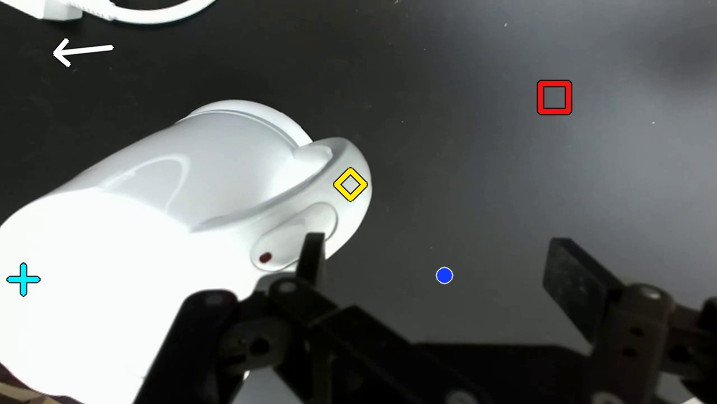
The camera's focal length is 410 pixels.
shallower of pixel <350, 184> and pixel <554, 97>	pixel <350, 184>
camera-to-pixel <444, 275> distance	14.6 inches
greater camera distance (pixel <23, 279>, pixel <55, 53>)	pixel <55, 53>
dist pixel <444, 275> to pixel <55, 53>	14.2 inches
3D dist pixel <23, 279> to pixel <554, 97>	13.0 inches
